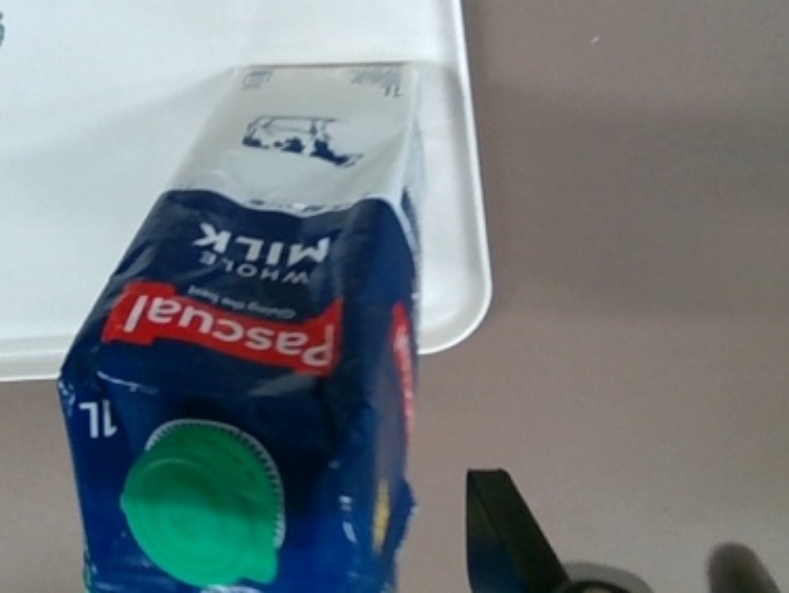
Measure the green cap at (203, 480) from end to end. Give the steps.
Actual size: about 3.0 cm
Opposite edges: (203, 422), (203, 585)
Apparent size = 585 - 422 = 163 px
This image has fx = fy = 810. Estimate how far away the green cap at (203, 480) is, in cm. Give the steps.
Depth = focal length * actual size / apparent size = 810 * 3.0 / 163 = 14.9 cm
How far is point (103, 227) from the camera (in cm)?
37.3
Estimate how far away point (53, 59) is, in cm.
34.1
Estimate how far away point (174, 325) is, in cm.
17.0
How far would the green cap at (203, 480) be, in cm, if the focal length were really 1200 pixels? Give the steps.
Depth = focal length * actual size / apparent size = 1200 * 3.0 / 163 = 22.1 cm
